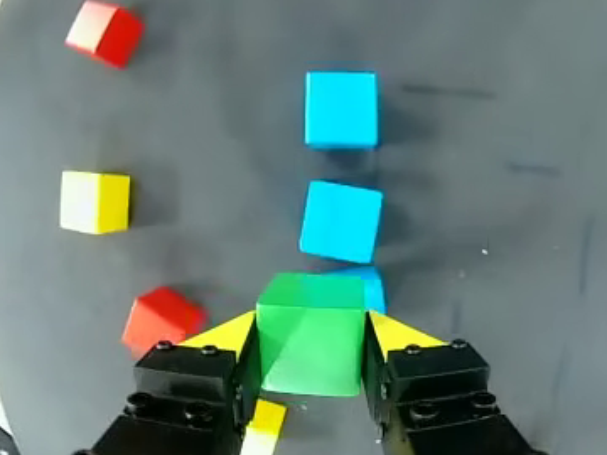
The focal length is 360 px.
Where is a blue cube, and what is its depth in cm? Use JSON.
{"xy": [341, 216], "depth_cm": 14.3}
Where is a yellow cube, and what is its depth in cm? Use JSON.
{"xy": [95, 199], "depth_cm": 15.0}
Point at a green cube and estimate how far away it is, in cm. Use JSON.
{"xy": [311, 315], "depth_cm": 9.1}
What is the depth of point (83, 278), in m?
0.183
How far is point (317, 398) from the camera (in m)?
0.174
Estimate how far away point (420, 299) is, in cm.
17.2
